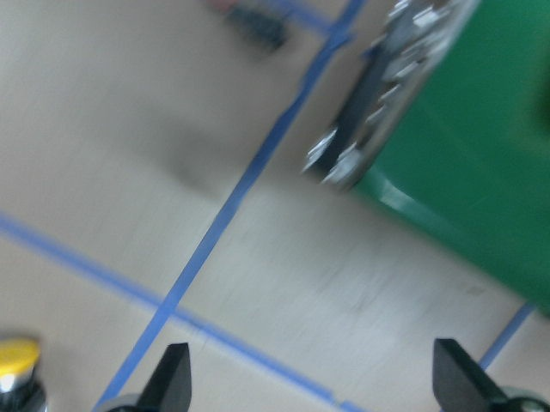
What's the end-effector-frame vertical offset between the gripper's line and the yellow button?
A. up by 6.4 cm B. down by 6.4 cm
B.
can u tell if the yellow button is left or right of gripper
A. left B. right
A.
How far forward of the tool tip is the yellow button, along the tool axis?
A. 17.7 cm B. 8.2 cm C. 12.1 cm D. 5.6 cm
C.
